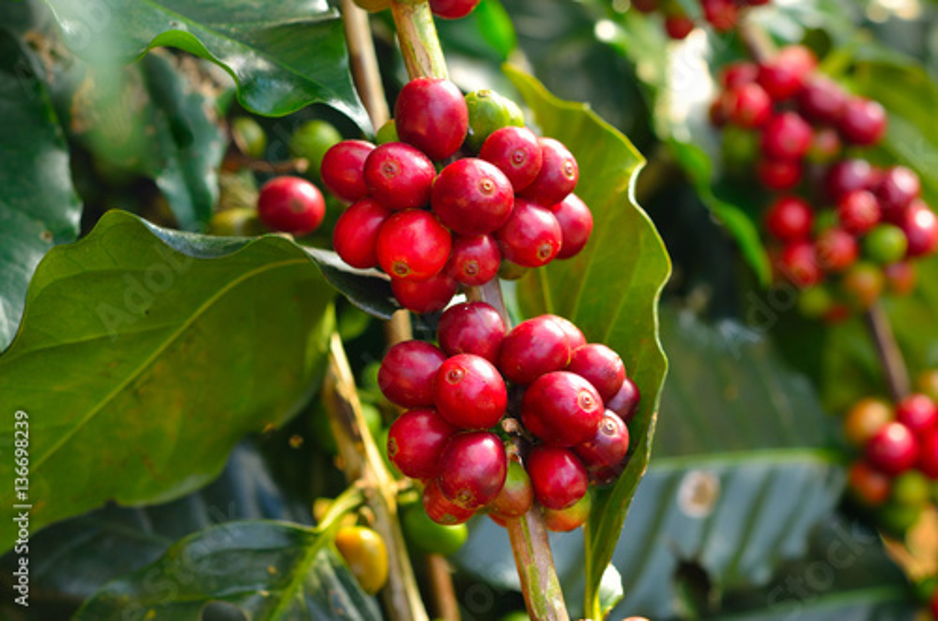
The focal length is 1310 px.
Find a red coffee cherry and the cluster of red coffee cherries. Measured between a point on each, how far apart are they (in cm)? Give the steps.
Red coffee cherry: pixel (432, 117), depth ~ 24.9 cm
Cluster of red coffee cherries: pixel (456, 199), depth ~ 24.2 cm
Gap across the image ~ 1.7 cm
Depth gap = 24.9 - 24.2 = 0.7 cm
Straight-line distance = sqrt(gap across the image**2 + depth gap**2) = sqrt(1.7**2 + 0.7**2) = 1.8 cm
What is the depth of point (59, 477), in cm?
28.2
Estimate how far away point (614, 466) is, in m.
0.26
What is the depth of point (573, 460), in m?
0.25
